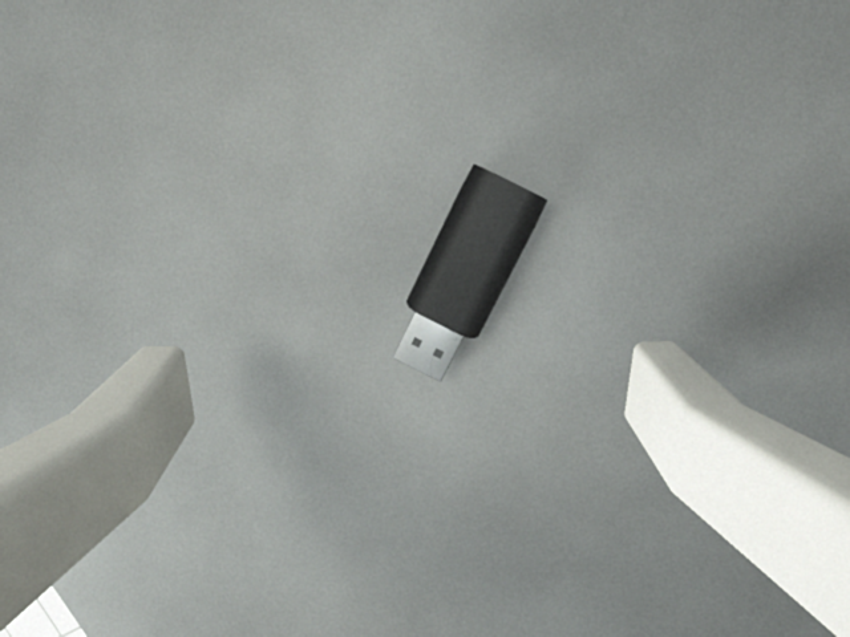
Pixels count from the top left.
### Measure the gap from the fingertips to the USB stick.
It's 0.027 metres.

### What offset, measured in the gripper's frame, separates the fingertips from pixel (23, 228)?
Shift 0.094 metres left, 0.023 metres up and 0.039 metres forward.

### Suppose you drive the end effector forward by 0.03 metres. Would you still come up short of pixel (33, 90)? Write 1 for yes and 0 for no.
1

